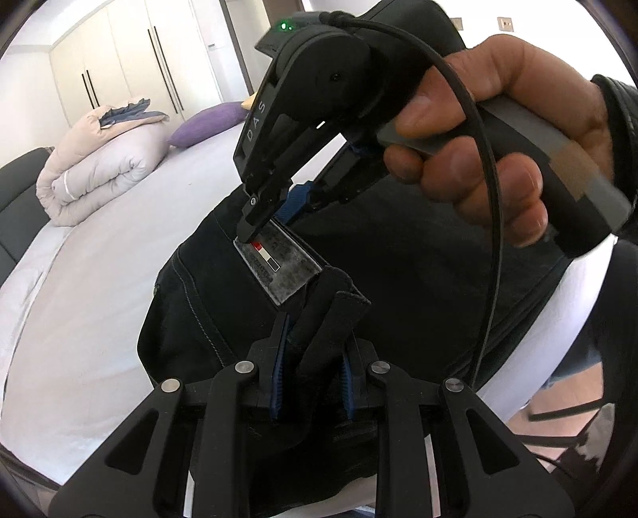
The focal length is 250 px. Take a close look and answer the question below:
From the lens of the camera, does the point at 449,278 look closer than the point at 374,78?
No

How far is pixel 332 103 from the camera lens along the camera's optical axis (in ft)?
0.274

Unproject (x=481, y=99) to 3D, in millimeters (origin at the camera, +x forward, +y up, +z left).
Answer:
(63, 64, -65)

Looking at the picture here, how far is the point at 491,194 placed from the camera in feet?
0.216

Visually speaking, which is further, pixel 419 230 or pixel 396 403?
pixel 419 230

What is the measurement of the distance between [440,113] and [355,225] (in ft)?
0.435

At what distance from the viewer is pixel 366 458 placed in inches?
3.46

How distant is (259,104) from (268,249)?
0.091m

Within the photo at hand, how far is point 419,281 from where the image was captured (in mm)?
157

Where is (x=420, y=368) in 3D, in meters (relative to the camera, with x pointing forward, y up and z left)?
(0.119, -0.057, -0.058)

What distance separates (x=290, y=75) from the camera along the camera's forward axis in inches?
2.64

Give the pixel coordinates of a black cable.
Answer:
[496, 212]

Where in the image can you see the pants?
(223, 287)

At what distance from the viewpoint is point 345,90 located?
0.257 feet

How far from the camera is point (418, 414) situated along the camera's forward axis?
55mm

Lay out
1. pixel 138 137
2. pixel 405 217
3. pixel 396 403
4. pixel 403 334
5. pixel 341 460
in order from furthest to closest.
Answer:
pixel 138 137, pixel 405 217, pixel 403 334, pixel 341 460, pixel 396 403

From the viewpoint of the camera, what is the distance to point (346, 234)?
0.635ft

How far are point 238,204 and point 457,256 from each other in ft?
0.586

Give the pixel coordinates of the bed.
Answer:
(80, 259)

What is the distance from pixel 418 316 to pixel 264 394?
10.9 cm
